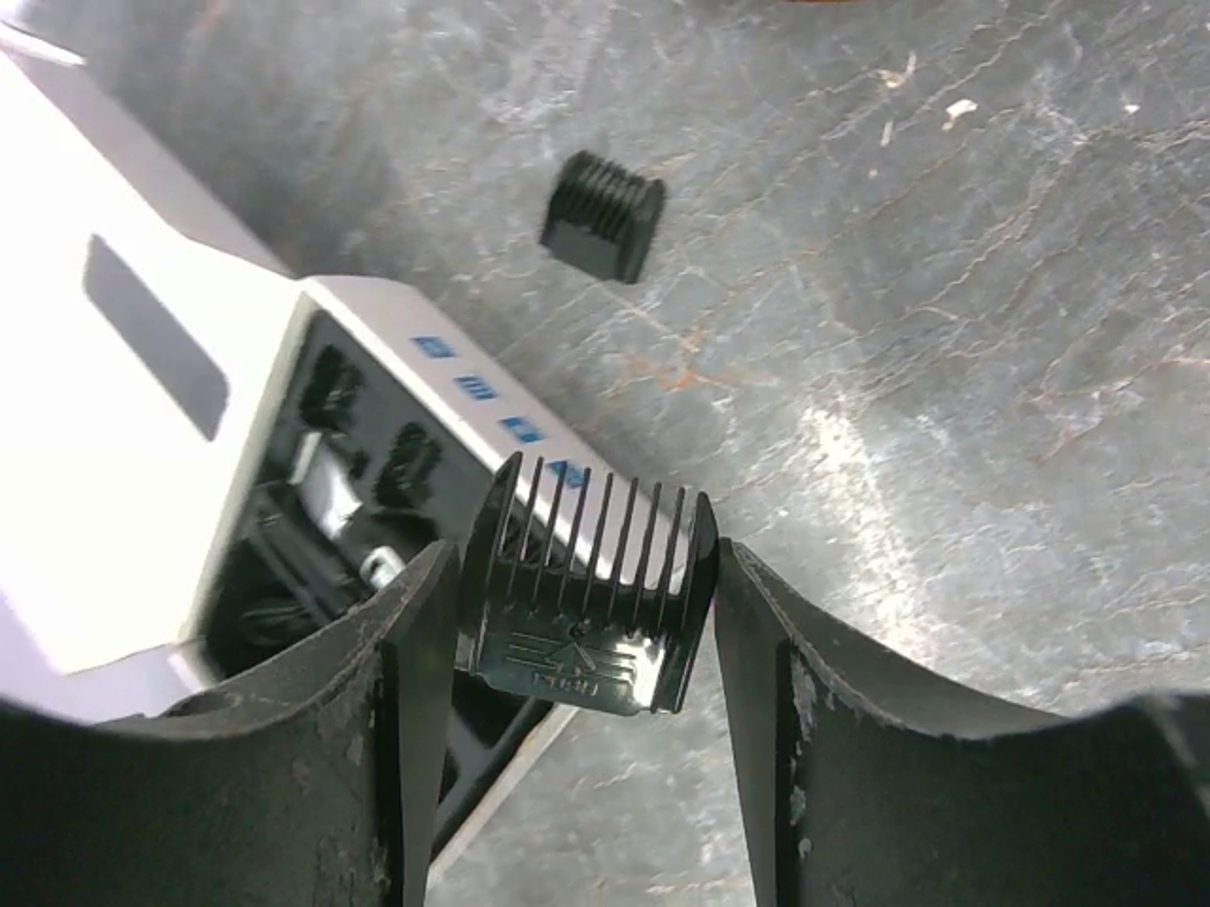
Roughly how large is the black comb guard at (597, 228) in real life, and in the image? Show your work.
Real size ≈ 4.3 cm
Edges: (582, 269), (621, 169)
Size in pixels = √((621 - 582)² + (269 - 169)²) = 107 px
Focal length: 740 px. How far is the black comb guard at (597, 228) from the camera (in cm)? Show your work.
Depth = focal length · real size / size in pixels = 740 · 4.3 / 107 = 29.7 cm
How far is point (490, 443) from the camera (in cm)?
29.2
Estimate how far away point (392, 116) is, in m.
0.36
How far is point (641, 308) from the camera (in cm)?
31.1
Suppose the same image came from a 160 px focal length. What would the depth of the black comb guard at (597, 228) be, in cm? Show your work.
Depth = focal length · real size / size in pixels = 160 · 4.3 / 107 = 6.4 cm
